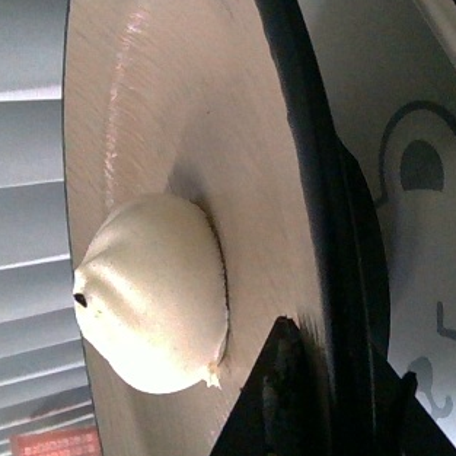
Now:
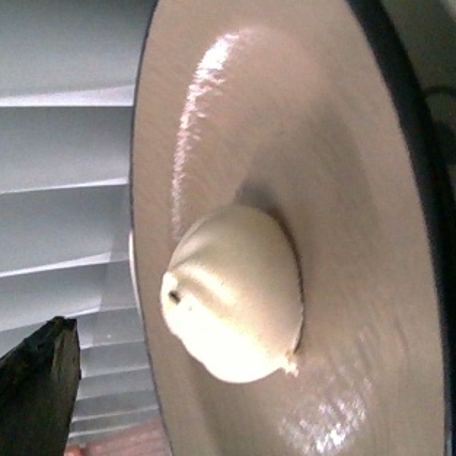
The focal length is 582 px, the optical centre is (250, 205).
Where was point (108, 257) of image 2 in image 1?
hidden
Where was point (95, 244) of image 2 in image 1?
hidden
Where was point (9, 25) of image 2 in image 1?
out of view
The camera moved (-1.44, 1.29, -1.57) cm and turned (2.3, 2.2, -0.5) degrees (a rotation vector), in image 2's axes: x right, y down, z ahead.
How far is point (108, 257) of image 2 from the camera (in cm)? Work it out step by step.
In image 1: hidden, so can't triangulate
Depth ~ 67.7 cm
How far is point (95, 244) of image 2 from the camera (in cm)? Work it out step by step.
In image 1: hidden, so can't triangulate
Depth ~ 65.6 cm
